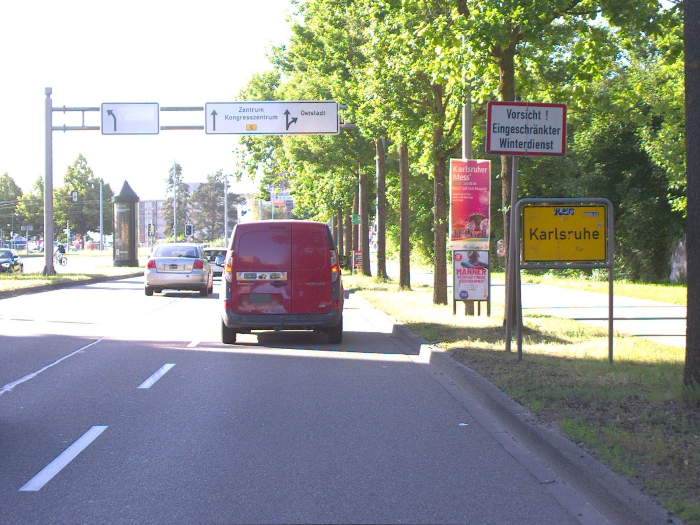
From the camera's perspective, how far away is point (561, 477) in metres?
9.54

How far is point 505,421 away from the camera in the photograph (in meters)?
12.3

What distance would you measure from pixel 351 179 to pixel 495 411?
59481 millimetres

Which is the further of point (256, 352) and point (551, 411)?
point (256, 352)

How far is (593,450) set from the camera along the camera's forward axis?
9.63 metres

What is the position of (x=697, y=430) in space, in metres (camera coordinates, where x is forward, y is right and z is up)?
(10.30, 2.38, -1.14)

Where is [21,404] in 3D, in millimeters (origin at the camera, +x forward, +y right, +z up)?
(13433, -2952, -1271)

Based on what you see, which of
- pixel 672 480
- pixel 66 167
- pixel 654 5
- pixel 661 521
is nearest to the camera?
pixel 661 521

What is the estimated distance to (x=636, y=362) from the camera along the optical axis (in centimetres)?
1613

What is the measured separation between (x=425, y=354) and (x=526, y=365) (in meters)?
4.43

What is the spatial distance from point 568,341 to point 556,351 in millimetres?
2120

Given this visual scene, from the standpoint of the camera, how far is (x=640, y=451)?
929 cm

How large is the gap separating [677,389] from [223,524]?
22.1ft

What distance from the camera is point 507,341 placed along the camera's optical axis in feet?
64.4

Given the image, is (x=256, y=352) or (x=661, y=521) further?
(x=256, y=352)

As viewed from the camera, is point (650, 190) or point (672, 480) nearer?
point (672, 480)

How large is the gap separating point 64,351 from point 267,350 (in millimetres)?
2665

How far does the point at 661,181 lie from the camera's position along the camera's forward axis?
172ft

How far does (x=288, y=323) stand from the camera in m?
20.4

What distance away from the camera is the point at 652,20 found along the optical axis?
18.7 metres

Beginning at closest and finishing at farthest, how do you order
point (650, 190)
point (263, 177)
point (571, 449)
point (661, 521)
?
point (661, 521)
point (571, 449)
point (650, 190)
point (263, 177)

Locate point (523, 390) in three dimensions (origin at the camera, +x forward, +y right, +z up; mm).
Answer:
(13037, 1505, -1107)

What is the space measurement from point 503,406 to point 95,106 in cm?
4505
